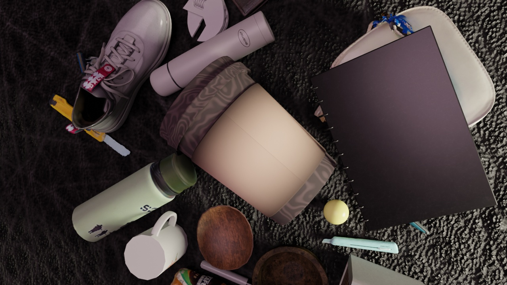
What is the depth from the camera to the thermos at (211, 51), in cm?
61.8
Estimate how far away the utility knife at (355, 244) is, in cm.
59.2
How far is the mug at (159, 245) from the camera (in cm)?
63.5
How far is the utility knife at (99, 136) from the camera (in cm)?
70.5
